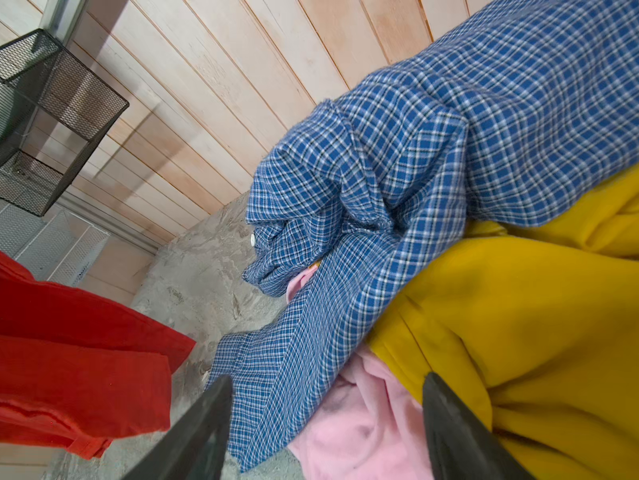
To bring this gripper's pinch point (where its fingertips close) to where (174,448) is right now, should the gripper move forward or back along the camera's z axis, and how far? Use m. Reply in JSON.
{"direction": "back", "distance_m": 0.030}

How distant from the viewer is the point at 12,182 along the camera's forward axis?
59.2 cm

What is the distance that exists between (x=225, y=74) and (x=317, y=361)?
18.71 inches

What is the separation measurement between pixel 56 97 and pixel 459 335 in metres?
0.77

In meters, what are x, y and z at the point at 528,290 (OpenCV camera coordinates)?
(0.091, 0.020, 0.113)

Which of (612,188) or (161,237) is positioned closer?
(612,188)

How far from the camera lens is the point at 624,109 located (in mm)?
118

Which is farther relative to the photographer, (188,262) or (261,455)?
(188,262)

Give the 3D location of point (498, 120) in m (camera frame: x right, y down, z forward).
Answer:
(0.077, -0.048, 0.112)

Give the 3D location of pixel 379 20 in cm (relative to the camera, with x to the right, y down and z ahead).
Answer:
(8.7, -29.4, 37.7)

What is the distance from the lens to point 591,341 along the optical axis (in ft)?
0.34

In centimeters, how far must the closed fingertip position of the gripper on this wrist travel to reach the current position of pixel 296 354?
14.0

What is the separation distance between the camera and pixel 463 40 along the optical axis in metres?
0.14

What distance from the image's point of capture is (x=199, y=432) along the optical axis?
0.233 feet

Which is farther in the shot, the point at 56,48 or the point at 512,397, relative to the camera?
the point at 56,48

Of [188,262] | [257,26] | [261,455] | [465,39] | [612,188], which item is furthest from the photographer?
[188,262]

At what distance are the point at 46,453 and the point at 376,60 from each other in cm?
98.9

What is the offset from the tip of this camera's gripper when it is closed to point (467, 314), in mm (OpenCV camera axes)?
(70, -15, 33)

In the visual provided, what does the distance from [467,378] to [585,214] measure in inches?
3.54

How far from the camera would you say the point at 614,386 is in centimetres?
9.9

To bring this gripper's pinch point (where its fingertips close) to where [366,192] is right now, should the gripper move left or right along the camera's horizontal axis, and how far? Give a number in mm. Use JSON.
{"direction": "right", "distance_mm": 21}

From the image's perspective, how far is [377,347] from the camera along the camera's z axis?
0.18 meters

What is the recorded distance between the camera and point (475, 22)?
0.534 feet

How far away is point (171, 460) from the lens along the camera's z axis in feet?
0.20

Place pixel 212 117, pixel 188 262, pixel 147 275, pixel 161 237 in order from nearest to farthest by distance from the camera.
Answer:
pixel 212 117 → pixel 188 262 → pixel 147 275 → pixel 161 237

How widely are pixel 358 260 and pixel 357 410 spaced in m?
0.10

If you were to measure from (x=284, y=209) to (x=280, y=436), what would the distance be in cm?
17.5
